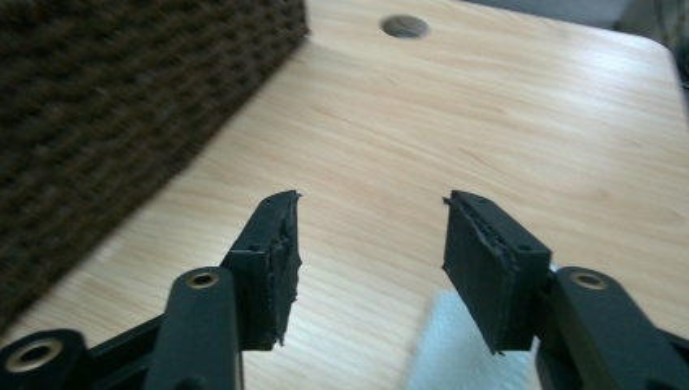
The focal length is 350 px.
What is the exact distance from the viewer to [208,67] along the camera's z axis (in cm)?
23.7

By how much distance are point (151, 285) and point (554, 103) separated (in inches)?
12.65

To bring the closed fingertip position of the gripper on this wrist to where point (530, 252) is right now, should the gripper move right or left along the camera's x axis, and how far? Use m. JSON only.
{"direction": "right", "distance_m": 0.028}

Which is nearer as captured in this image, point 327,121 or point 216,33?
point 216,33

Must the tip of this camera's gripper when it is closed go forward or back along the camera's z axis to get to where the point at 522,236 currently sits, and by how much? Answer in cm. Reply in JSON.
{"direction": "back", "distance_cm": 3.7}

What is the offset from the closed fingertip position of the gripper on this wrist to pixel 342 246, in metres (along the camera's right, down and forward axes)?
(-0.010, 0.023, 0.093)

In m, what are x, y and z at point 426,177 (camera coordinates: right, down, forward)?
(0.056, -0.011, 0.238)

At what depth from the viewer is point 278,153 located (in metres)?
0.251

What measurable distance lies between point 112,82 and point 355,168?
147 millimetres

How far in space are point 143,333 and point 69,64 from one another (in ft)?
0.522

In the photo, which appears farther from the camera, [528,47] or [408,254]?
[528,47]

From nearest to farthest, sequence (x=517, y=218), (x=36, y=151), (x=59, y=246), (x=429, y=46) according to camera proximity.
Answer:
(x=36, y=151), (x=59, y=246), (x=517, y=218), (x=429, y=46)

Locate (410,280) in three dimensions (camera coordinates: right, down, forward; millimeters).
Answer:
(36, 47, 193)

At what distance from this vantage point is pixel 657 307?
18.6cm

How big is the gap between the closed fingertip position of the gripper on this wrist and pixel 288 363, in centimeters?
9.8

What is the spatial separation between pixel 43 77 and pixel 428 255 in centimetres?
20.6

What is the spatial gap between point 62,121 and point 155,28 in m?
0.070

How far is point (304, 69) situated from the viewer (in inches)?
12.40

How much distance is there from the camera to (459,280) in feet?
0.306

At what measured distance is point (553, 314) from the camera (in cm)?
6.7

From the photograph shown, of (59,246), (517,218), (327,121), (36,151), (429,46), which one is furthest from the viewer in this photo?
(429,46)

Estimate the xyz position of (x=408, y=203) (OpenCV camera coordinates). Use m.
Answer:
(0.041, 0.006, 0.225)

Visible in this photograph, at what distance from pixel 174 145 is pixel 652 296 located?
0.293m

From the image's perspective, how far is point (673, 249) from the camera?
208 mm

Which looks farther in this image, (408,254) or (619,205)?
(619,205)

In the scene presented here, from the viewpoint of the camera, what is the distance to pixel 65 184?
0.578 ft

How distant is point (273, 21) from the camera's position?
0.287 metres
